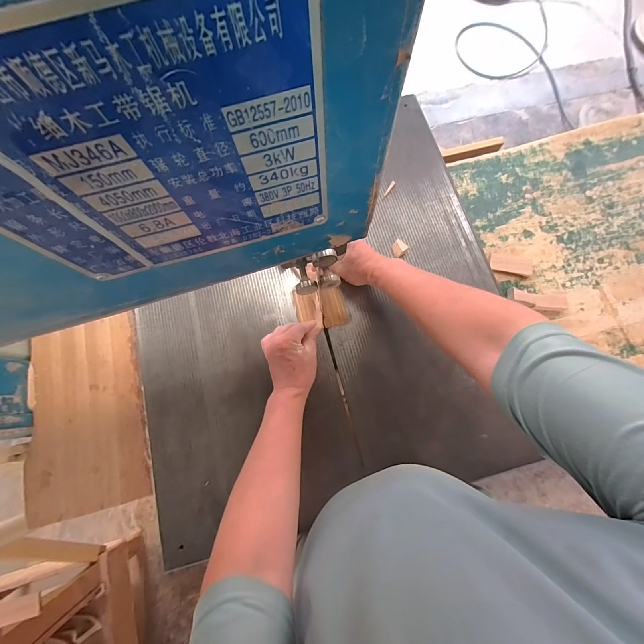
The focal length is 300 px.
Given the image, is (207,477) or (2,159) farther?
(207,477)

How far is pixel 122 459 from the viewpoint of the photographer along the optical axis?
492mm

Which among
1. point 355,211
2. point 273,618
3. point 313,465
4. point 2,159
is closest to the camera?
point 2,159

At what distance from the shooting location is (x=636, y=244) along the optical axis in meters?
0.700

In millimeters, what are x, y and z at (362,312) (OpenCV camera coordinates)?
(74, -18, 550)

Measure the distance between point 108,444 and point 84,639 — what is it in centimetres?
89.9

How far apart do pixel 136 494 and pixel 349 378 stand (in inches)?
15.21

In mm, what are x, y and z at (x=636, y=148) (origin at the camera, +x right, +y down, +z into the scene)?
(789, -436, 755)

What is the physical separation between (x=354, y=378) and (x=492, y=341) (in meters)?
0.255

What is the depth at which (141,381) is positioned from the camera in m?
0.524

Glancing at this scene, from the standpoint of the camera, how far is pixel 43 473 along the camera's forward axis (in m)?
0.481

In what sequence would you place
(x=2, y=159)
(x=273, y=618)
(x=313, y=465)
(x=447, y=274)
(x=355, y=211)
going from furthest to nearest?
1. (x=447, y=274)
2. (x=313, y=465)
3. (x=273, y=618)
4. (x=355, y=211)
5. (x=2, y=159)

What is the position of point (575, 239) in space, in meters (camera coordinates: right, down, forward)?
(0.593, -0.193, 0.704)

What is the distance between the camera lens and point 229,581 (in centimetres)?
27.8

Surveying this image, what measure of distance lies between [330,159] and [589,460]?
25.9 centimetres

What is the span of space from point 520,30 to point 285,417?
2.658m

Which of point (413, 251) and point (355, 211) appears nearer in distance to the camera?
point (355, 211)

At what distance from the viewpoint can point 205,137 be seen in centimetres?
9.4

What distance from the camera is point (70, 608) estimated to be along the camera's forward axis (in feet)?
2.736

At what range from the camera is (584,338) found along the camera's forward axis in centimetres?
65.7

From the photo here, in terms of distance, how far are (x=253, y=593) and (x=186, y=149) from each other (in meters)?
0.349

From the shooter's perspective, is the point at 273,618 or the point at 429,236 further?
the point at 429,236

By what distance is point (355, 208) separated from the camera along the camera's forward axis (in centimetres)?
15.4
